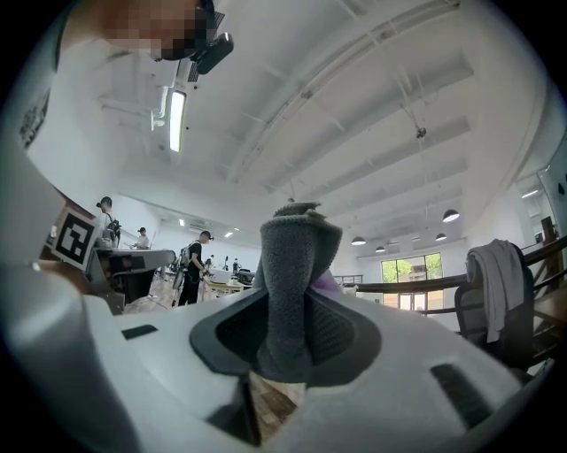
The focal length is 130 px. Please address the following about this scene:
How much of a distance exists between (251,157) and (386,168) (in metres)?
3.439

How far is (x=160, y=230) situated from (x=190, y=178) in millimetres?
4655

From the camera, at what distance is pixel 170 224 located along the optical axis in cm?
568.1

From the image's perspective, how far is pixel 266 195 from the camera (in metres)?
4.358

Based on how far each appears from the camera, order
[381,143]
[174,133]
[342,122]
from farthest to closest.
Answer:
1. [381,143]
2. [342,122]
3. [174,133]

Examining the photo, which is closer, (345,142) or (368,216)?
(345,142)

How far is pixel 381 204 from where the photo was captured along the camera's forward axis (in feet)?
13.591

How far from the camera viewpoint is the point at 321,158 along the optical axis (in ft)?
9.178

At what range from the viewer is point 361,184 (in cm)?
361.6

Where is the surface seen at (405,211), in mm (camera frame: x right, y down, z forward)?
(4653, -454, 4047)

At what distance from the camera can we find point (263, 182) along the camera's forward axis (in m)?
3.912

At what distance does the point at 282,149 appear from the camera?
2.718 metres

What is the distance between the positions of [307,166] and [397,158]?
2.277 m

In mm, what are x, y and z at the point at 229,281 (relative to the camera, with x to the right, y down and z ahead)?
(-1096, 1182, 2422)

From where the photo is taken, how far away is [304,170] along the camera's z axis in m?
3.191

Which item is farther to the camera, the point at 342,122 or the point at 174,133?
the point at 342,122

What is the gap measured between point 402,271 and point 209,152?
29.944 ft

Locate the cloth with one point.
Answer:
[296, 248]
